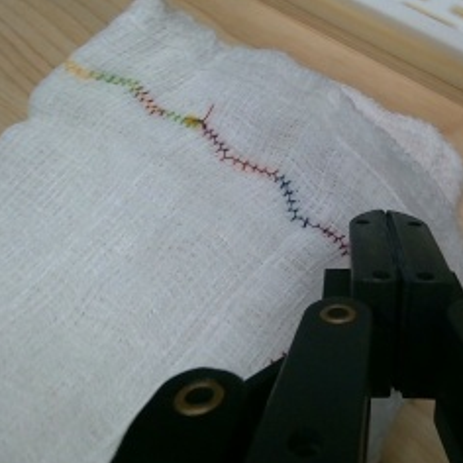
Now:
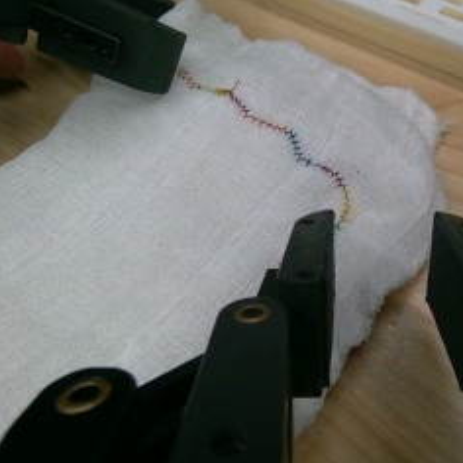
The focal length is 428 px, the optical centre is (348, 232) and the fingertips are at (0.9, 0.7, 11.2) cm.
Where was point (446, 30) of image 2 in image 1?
[459, 37]
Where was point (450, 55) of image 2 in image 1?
[461, 68]
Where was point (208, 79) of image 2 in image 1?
[174, 102]
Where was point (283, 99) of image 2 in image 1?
[271, 133]
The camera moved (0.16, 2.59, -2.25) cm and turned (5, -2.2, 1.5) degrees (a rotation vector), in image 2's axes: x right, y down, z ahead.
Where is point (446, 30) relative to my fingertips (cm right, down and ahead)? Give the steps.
Same point in image 1: (459, 37)
Lens distortion: small
Without the rotation = (459, 37) rotated by (-5, 2.2, -1.5) degrees = (468, 76)
Parallax in y = 76 − 30 = 46 px
Pixels from centre = 76 − 232 = -156 px
Depth = (focal length × move down − pixels from centre × move ahead) / parallax = (428 × 2.59 − (-156) × (-2.25)) / 46 = (1108.52 − 351) / 46 = 757.52 / 46 = 16.5 cm
Right of the camera = (x − centre x) × depth / focal length = (446 − 348) × 16.5 / 428 = 3.8 cm
Down from the camera = (y − centre y) × depth / focal length = (30 − 232) × 16.5 / 428 = -7.8 cm
From the fingertips = (right, down, depth) − fingertips = (3.8, -7.8, 16.5) − (0.9, 0.7, 11.2) = (2.9, -8.5, 5.3) cm
Between the fingers? no
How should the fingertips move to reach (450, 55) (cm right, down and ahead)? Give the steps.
Same point in image 1: (461, 68)
Lens distortion: small
Without the rotation = (461, 68) rotated by (-5, 2.2, -1.5) degrees = (471, 105)
Parallax in y = 105 − 55 = 50 px
Pixels from centre = 105 − 232 = -127 px
Depth = (focal length × move down − pixels from centre × move ahead) / parallax = (428 × 2.59 − (-127) × (-2.25)) / 50 = (1108.52 − 285.75) / 50 = 822.77 / 50 = 16.5 cm
Right of the camera = (x − centre x) × depth / focal length = (450 − 348) × 16.5 / 428 = 3.9 cm
Down from the camera = (y − centre y) × depth / focal length = (55 − 232) × 16.5 / 428 = -6.8 cm
From the fingertips = (right, down, depth) − fingertips = (3.9, -6.8, 16.5) − (0.9, 0.7, 11.2) = (3.0, -7.5, 5.3) cm
Between the fingers? no
